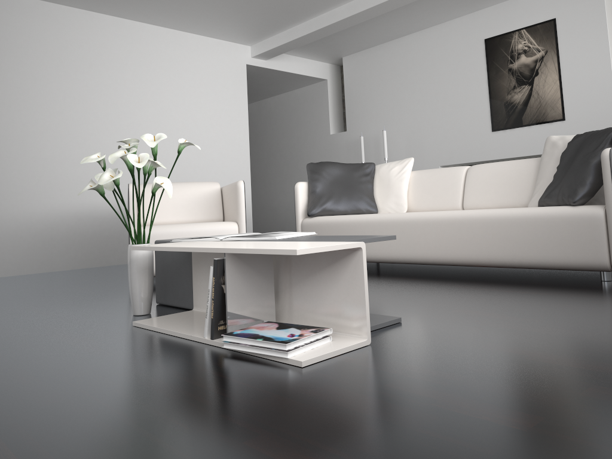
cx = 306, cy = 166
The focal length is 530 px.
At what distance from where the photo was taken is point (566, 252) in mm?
2674

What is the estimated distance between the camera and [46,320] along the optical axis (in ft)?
7.57

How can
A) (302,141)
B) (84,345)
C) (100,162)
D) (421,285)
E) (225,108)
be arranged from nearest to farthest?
(84,345) < (100,162) < (421,285) < (225,108) < (302,141)

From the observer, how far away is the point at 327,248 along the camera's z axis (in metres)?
1.53

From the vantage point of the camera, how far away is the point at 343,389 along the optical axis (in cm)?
122

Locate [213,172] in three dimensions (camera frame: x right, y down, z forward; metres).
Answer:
(-1.05, 0.07, 5.97)

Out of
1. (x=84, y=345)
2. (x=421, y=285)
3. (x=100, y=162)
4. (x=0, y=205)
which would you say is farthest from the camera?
(x=0, y=205)

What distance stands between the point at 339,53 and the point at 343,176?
3.24 meters

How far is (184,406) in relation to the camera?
117cm

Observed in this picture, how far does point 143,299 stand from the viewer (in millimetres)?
2312

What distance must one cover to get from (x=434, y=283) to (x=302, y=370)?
1615 millimetres

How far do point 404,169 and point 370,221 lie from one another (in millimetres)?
737

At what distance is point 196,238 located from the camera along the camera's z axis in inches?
90.1

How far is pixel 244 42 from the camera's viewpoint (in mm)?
6342

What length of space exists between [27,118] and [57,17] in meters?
1.02

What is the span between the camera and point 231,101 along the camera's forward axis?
6.24 meters

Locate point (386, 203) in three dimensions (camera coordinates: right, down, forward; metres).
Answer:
(0.62, 0.28, 4.03)

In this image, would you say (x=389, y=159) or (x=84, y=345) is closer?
(x=84, y=345)

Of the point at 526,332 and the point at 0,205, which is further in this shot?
the point at 0,205

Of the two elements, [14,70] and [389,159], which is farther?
[389,159]

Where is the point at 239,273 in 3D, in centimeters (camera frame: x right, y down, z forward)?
(-22, 36, 176)

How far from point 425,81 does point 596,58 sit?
6.06 feet

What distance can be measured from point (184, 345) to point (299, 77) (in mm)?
5793
